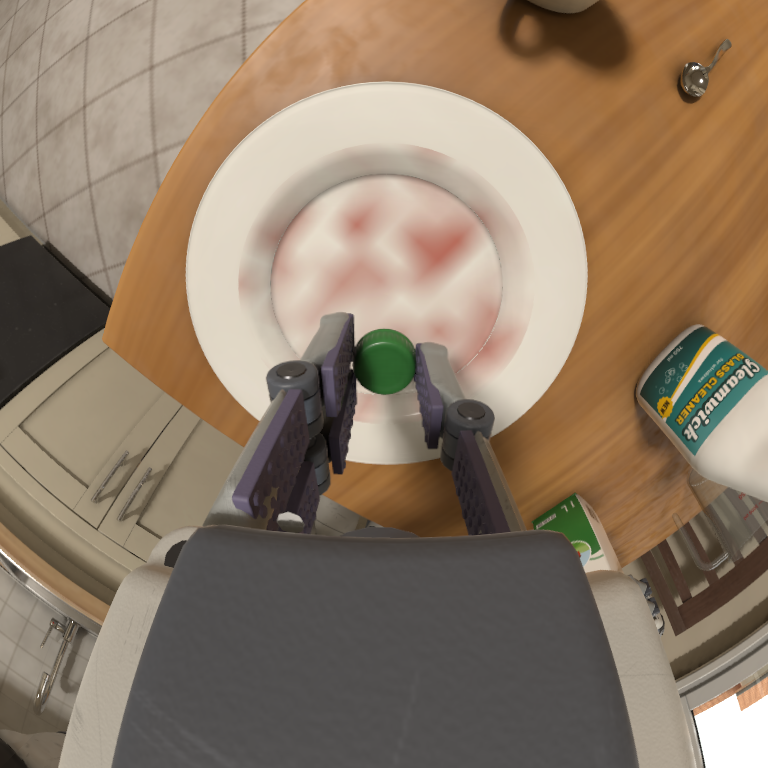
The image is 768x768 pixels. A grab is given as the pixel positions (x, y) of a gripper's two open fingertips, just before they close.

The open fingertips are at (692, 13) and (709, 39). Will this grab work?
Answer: No

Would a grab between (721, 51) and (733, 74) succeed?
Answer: No

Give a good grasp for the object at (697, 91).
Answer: [[696, 52], [713, 79]]

